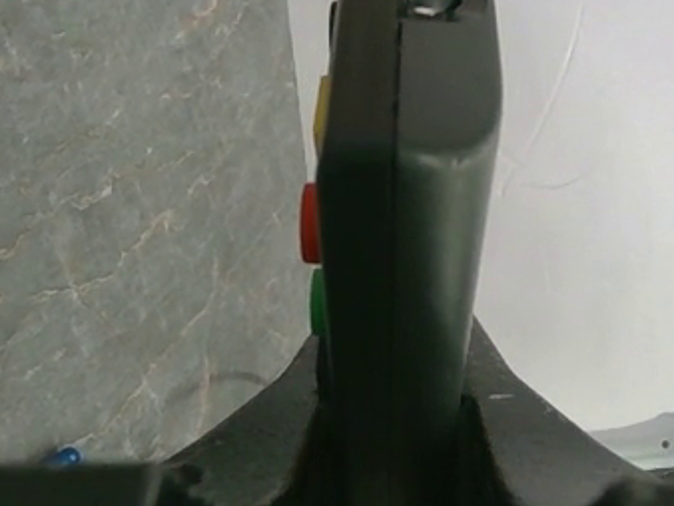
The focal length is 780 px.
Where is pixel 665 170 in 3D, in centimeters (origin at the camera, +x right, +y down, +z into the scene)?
(32.1, -8.1, 73.6)

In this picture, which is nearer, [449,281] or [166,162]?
[449,281]

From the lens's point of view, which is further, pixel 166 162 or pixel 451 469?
pixel 166 162

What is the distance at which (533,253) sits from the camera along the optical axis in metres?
0.781

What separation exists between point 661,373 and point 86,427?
609 mm

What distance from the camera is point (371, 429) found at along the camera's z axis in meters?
0.084

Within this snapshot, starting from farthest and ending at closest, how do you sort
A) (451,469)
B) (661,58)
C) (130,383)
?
(661,58) > (130,383) > (451,469)

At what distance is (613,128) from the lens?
73.7 centimetres

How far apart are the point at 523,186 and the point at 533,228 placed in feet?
0.144

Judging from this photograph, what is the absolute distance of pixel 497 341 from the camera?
813 mm

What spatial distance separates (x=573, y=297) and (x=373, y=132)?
0.761 m

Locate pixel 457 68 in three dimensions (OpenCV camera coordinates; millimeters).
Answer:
(11, -17, 71)

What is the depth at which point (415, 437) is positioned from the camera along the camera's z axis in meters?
0.086

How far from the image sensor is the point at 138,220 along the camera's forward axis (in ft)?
1.463

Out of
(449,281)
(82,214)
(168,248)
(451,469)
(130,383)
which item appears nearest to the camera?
(449,281)

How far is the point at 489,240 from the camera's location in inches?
30.95

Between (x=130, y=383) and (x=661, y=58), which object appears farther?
(x=661, y=58)

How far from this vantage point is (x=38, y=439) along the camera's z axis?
353mm

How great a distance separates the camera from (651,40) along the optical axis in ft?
2.336

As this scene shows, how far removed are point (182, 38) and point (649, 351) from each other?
0.557 m

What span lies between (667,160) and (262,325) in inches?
16.59

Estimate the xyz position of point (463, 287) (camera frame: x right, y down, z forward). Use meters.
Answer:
(0.012, 0.003, 0.075)

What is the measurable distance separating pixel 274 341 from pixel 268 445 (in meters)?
0.566
